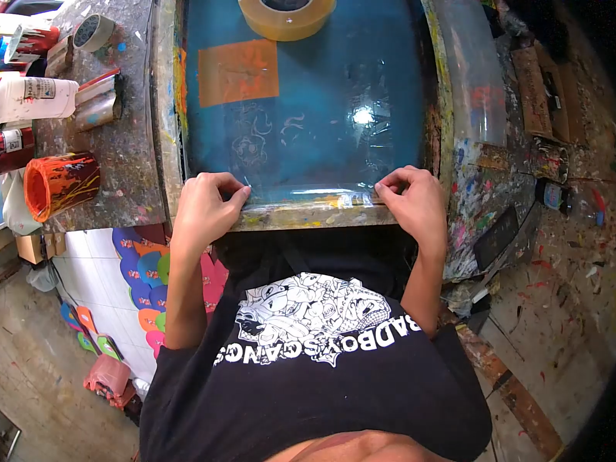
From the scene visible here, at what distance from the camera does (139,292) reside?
3.535 feet

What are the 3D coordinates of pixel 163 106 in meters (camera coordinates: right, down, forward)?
(-0.202, -0.182, 0.259)

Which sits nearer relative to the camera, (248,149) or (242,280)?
(248,149)

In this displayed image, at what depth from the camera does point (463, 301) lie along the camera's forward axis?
1.928 ft

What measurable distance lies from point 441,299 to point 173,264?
2.298 ft

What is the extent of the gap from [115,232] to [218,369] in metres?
1.151

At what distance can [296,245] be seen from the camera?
0.408 metres

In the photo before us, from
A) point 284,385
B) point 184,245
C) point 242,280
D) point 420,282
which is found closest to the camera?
point 284,385

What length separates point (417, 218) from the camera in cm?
28.0

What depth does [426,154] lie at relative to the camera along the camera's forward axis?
1.152 feet

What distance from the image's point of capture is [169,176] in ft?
0.985

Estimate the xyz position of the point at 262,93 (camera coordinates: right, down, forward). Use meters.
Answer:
(-0.061, -0.206, 0.305)

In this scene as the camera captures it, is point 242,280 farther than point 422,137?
Yes

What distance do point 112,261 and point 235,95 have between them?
1.272 m

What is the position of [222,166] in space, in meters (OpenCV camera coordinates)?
(-0.131, -0.101, 0.341)

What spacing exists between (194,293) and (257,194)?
0.178 metres

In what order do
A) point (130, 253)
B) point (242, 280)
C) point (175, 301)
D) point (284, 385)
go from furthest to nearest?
point (130, 253) > point (242, 280) > point (175, 301) > point (284, 385)

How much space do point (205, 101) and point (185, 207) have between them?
0.174 meters

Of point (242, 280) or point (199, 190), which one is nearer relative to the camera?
point (199, 190)

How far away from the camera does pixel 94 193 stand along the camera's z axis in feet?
1.055

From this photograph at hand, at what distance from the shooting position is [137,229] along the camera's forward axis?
38.32 inches

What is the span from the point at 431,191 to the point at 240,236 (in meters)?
0.325

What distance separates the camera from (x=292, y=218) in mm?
343
